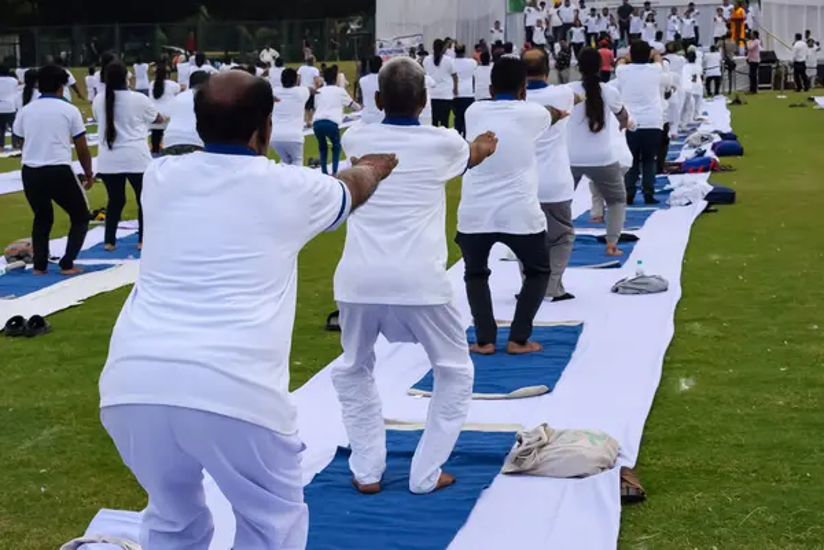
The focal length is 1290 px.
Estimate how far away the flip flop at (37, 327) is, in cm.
913.3
